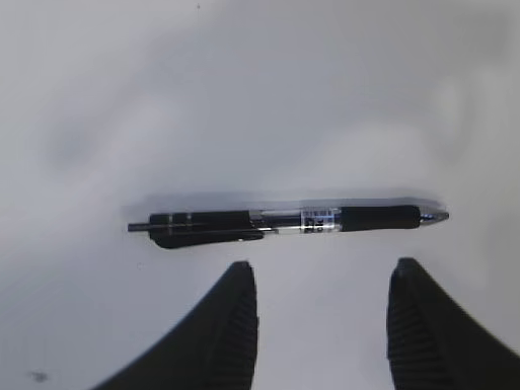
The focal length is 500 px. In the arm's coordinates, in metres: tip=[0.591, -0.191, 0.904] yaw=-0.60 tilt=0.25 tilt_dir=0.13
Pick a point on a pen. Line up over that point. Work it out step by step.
Pen: pixel (173, 230)
Where the gripper would land: (270, 163)
Gap right in the picture ~ -0.043 m
Gap up in the picture ~ -0.024 m
Picture right, in the arm's axes = (cos(yaw), sin(yaw)) = (cos(-0.60), sin(-0.60)) = (0.825, -0.565)
Picture up, in the arm's axes = (-sin(yaw), cos(yaw)) = (0.565, 0.825)
Move = gap right * picture right + gap up * picture up = -0.043 * (0.825, -0.565) + (-0.024) * (0.565, 0.825) = (-0.049, 0.004) m
Goal = tip + move = (0.591, -0.191) + (-0.049, 0.004) = (0.542, -0.187) m
Distance to move = sqrt((-0.049)**2 + 0.004**2) = 0.049 m
Lined up before moving (within 0.02 m)? 0.049 >= 0.02, so no
